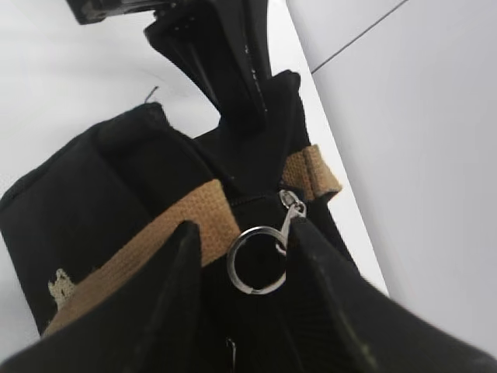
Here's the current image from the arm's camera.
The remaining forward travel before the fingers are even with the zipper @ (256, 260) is 0.016 m.
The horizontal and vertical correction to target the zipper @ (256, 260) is 0.004 m to the right and 0.015 m down.
